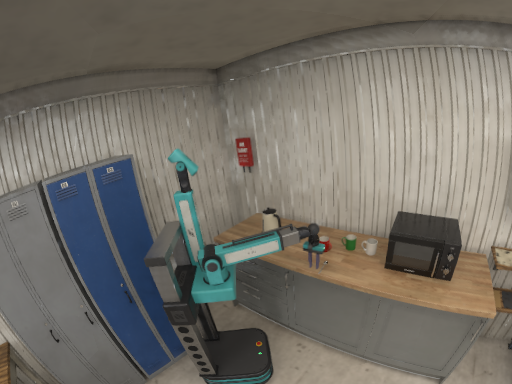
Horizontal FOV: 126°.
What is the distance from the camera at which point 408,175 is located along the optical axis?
1.390m

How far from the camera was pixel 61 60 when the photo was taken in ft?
2.958

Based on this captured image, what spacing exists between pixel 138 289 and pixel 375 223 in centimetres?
183.1

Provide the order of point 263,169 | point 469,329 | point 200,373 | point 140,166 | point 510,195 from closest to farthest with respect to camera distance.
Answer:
point 469,329 → point 510,195 → point 200,373 → point 140,166 → point 263,169

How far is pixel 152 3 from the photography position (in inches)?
28.56

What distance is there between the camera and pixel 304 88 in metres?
1.711

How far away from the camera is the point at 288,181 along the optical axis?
83.01 inches

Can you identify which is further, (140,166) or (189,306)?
(140,166)

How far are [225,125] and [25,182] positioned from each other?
1985 millimetres

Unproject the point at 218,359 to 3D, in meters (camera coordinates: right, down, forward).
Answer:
(-0.285, 1.272, 1.443)

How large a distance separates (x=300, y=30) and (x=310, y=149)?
0.949 metres

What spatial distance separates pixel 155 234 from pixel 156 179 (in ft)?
1.647

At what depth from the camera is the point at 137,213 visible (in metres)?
1.365

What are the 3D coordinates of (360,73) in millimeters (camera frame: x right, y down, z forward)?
(738, -837, 1391)

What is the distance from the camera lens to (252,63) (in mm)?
1947

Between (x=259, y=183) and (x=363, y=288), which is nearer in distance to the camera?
(x=363, y=288)

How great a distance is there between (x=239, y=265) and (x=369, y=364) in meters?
1.456

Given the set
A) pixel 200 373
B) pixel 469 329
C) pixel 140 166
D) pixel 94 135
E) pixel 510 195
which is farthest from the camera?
pixel 140 166

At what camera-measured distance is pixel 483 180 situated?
1.013m

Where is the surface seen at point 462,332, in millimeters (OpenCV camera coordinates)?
(1234, 840, 820)

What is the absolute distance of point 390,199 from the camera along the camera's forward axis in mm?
1531

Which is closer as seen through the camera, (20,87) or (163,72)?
(20,87)

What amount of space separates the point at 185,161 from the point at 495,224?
209.0cm
